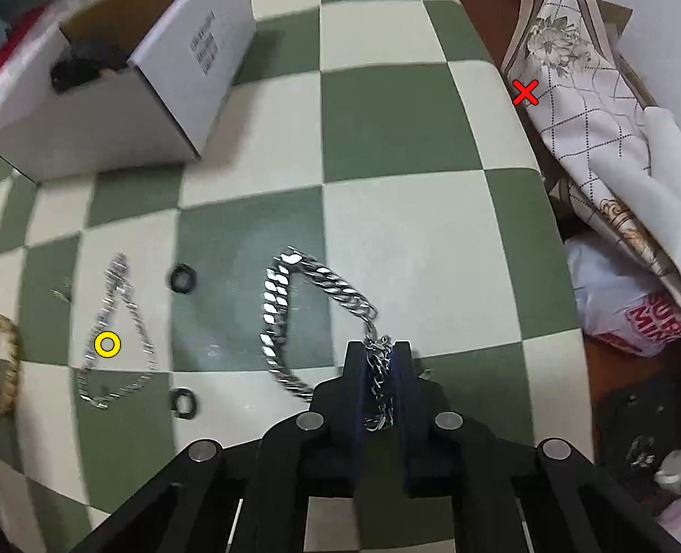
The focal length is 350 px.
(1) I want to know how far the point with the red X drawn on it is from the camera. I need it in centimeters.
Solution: 46.4 centimeters
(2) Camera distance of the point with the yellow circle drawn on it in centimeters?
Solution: 14.9 centimeters
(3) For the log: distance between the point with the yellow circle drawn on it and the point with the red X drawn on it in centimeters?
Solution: 62.8 centimeters
